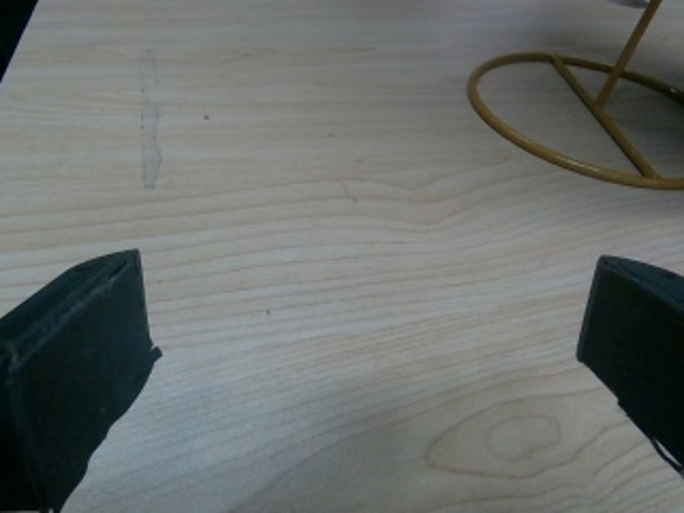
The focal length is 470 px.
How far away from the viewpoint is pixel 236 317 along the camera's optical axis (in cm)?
15.8

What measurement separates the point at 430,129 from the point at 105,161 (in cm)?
17.2

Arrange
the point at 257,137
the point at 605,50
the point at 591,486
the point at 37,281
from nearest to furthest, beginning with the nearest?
the point at 591,486, the point at 37,281, the point at 257,137, the point at 605,50

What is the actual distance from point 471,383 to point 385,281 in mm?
49

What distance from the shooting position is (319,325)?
16.0 cm

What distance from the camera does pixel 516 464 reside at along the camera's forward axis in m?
0.133

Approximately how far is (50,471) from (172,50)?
307 millimetres

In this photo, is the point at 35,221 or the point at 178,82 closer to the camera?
the point at 35,221

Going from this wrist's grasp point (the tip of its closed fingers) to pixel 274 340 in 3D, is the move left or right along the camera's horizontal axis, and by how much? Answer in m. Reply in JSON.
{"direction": "left", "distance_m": 0.027}

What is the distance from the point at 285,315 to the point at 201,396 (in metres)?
0.040

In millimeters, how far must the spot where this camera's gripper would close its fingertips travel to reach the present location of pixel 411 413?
51

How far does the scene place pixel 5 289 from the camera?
155 millimetres

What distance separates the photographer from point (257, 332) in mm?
155

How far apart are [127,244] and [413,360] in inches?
4.58

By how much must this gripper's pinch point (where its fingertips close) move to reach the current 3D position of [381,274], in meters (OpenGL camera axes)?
(0.011, 0.001, -0.067)

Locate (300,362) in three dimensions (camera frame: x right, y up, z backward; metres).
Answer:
(-0.014, -0.034, -0.149)

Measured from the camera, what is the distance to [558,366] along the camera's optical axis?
0.525ft

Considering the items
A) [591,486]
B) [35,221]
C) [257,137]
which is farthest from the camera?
[257,137]

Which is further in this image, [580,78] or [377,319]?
[580,78]

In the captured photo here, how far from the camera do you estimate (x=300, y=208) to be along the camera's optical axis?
204mm

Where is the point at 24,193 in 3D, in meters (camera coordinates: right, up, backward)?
(-0.136, 0.027, -0.191)

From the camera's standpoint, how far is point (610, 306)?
0.283ft

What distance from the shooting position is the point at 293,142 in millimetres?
241

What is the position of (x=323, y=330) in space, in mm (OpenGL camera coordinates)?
(-6, -25, -159)

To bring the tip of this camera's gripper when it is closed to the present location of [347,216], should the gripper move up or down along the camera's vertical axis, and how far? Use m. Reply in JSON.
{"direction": "up", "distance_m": 0.025}

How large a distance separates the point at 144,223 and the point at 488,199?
156 mm

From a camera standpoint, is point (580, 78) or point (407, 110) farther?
point (580, 78)
